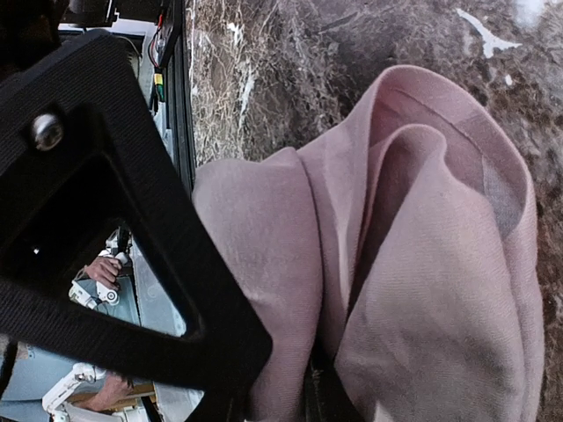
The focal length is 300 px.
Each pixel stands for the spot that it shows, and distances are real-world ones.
[request] How far off is the point at column 230, row 79 from the point at column 252, row 218?
[reply] 10.7cm
[request] Depth of the point at column 294, row 291 from the viewer?
[reply] 7.5cm
[request] Along the viewing direction, how far away is the point at column 356, row 239?
[reply] 7.7cm
[request] Tell me the distance from the viewpoint to the point at column 230, row 79.
[reply] 15.5cm
[request] The point at column 294, row 291 and the point at column 359, row 19: distance?
[reply] 8.0cm
[request] So how far is the point at column 378, row 358 from the point at column 287, row 233?
[reply] 4.1cm
